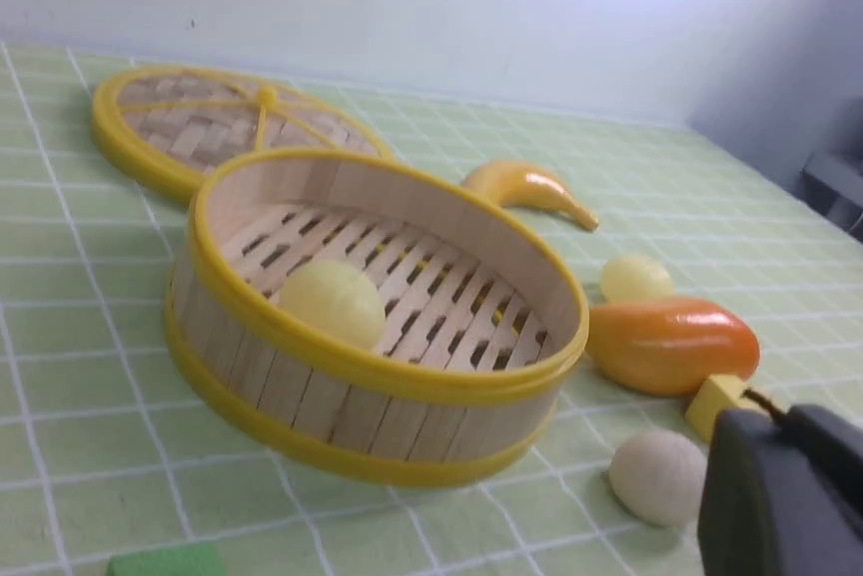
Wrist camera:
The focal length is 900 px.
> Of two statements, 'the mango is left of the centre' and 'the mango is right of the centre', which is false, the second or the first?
The first.
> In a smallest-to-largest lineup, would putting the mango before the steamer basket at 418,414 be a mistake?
No.
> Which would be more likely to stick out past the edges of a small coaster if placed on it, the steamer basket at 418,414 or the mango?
The steamer basket.
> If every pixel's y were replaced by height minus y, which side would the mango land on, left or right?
Right.
